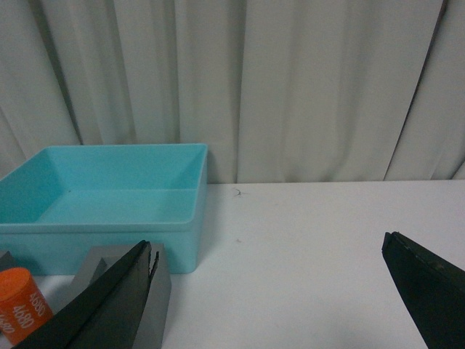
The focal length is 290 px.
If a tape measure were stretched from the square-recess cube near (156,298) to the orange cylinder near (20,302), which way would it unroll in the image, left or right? Left.
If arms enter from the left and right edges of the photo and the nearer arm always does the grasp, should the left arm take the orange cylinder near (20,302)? Yes.
